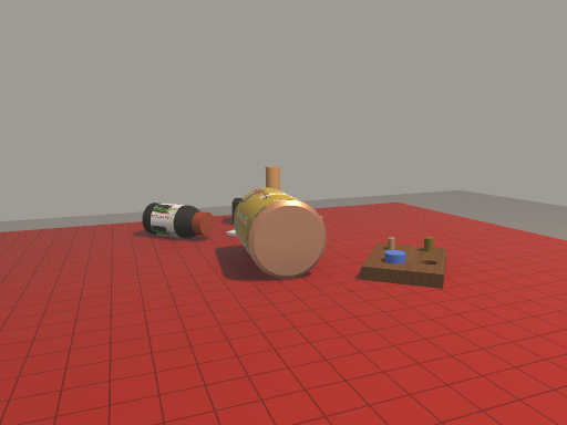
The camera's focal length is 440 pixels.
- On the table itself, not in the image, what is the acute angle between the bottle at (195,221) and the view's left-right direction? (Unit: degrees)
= 28
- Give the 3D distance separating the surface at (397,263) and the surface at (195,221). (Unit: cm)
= 26.2
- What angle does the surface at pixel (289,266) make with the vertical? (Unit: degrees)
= 0
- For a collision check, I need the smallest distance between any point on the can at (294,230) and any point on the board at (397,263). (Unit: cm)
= 3.7
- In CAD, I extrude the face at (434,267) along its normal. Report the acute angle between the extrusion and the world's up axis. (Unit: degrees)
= 5
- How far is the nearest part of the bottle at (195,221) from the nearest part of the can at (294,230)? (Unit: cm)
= 7.1
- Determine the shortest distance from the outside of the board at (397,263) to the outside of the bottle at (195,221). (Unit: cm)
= 21.5
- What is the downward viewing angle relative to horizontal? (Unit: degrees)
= 10
